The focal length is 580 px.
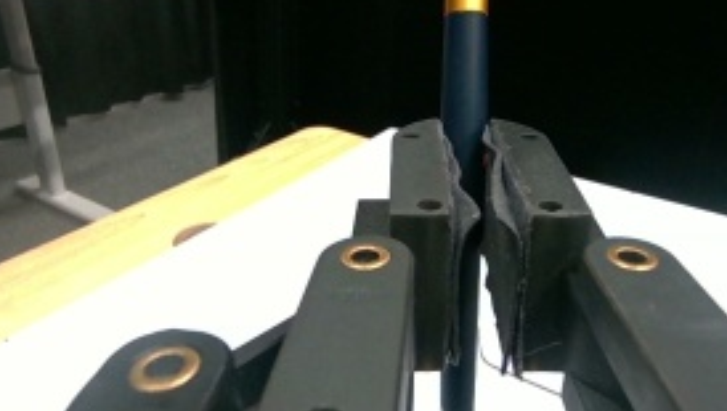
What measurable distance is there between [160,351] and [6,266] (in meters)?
0.408

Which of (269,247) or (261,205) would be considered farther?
(261,205)

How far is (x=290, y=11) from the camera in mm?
1253

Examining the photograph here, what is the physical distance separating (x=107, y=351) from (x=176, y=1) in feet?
8.327

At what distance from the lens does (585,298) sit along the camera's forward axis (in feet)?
0.239

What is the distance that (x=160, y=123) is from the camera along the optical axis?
8.079 ft

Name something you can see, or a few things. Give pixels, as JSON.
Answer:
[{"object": "grip itself", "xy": [470, 192]}]

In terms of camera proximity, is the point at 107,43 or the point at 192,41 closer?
the point at 107,43

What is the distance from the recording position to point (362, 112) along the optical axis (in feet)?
3.921

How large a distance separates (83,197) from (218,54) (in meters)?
0.721

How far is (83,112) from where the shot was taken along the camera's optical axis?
239.7 cm

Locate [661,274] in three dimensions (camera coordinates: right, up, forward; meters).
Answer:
(0.037, -0.009, 0.067)

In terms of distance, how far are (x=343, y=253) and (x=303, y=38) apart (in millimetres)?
1271

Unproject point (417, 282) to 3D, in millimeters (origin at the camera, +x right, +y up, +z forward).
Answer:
(8, -11, 83)

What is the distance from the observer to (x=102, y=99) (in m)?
2.450

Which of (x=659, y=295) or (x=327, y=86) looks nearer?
(x=659, y=295)

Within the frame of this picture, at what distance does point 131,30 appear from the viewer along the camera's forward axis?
244.3 centimetres

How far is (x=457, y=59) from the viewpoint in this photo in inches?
4.30
